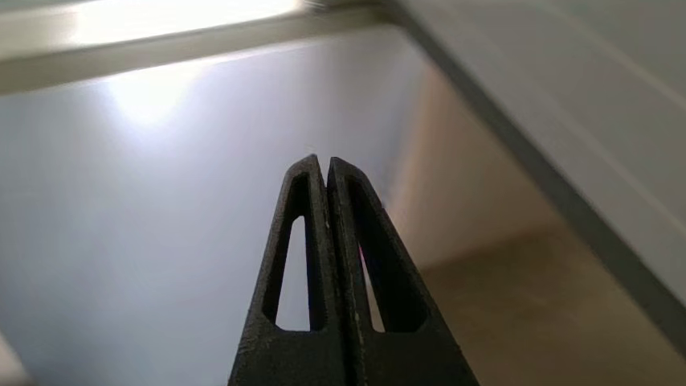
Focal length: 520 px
The extra depth of the point at (397, 161) over the point at (123, 239) is 15.4 cm.
The extra depth of the point at (184, 297) over the point at (381, 31) is 16.8 cm.
The extra depth of the point at (5, 383) over the point at (274, 60) is 29.5 cm.
In this image, the depth of the point at (38, 190) is roughly 53.7 cm.
Straight-line distance, the point at (274, 60) to the point at (5, 383): 78.3 cm.
